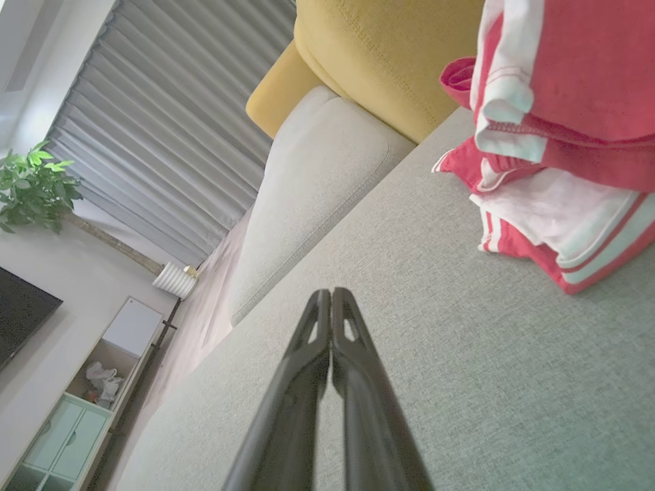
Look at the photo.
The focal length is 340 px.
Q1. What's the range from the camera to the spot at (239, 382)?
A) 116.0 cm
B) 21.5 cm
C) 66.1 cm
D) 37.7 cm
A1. D

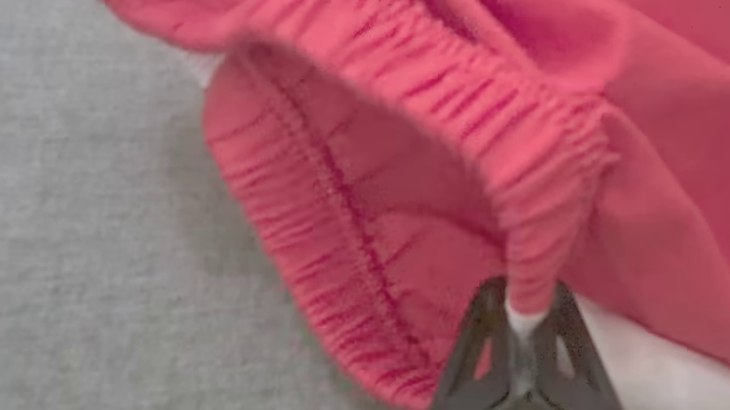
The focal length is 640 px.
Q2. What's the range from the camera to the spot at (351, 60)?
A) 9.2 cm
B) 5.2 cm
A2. A

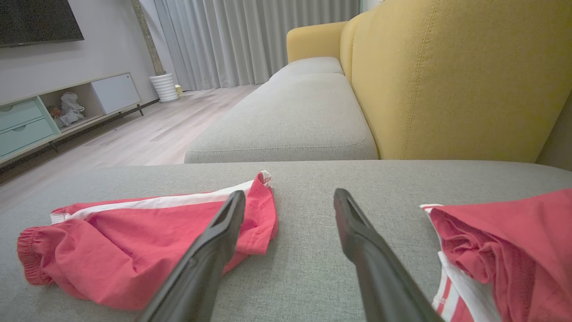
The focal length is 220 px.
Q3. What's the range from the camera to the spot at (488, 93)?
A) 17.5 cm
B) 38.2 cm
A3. B

